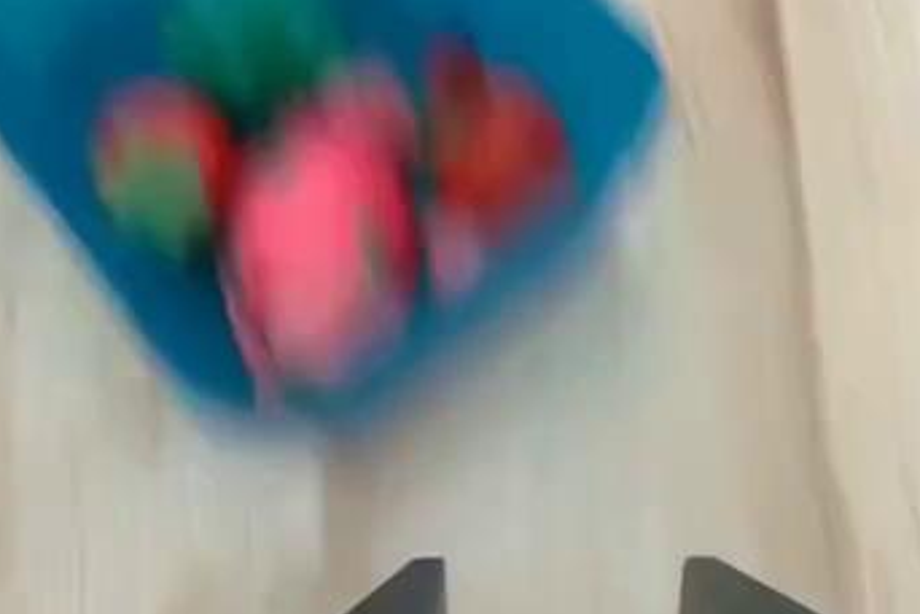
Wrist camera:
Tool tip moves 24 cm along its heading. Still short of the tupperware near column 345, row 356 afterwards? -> no
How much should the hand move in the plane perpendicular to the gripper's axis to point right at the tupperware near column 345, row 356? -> 4.5 cm left, 0.2 cm up
